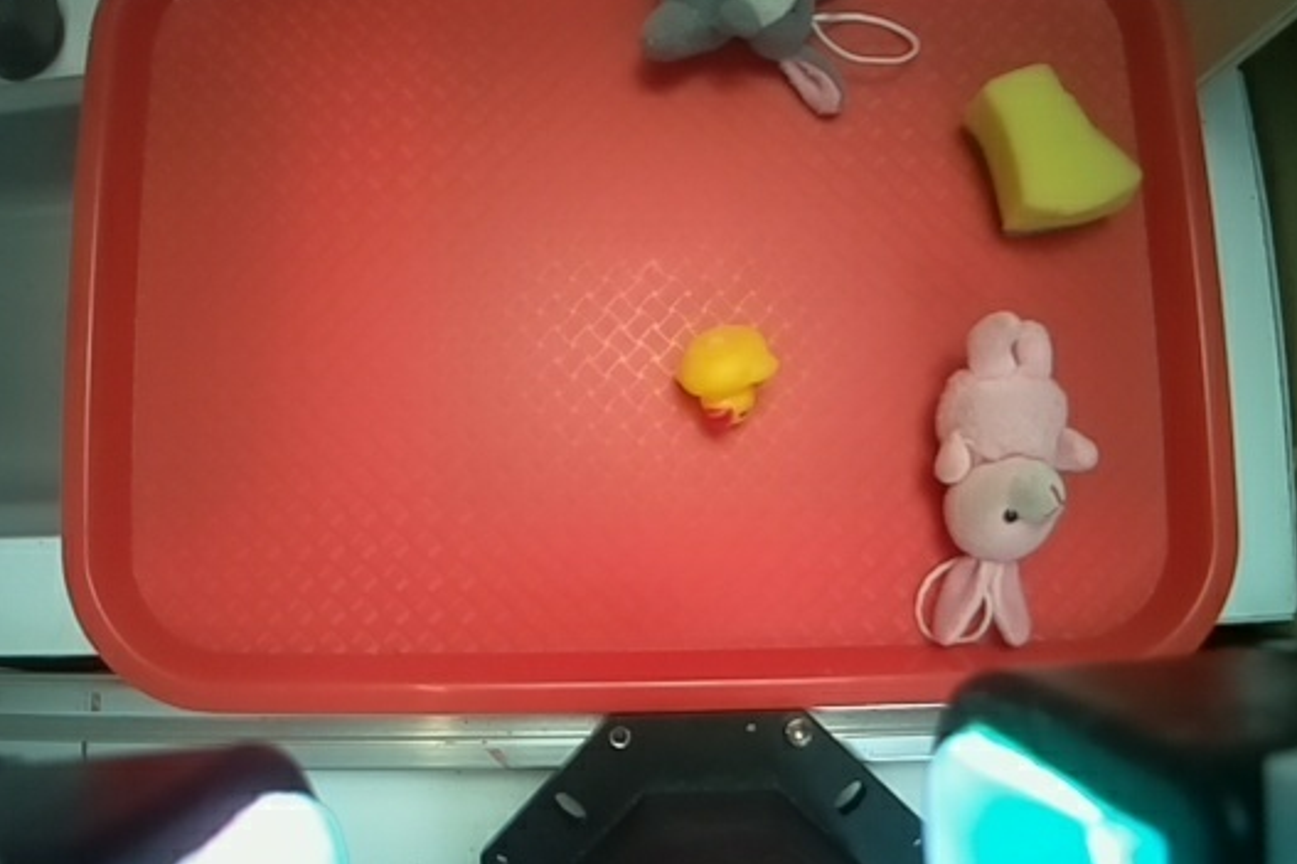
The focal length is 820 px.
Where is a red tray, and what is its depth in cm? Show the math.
Location: (392, 656)
Edges: (72, 308), (1217, 308)
Apparent size = 1217 − 72 = 1145 px
Real size ≈ 40.9 cm
Distance = focal length × real size ÷ apparent size = 820 × 40.9 ÷ 1145 = 29.3 cm
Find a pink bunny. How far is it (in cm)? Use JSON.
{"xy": [1002, 466], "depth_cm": 26.1}
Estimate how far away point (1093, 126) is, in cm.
27.2
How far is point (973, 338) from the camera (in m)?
0.264
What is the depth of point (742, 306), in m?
0.292
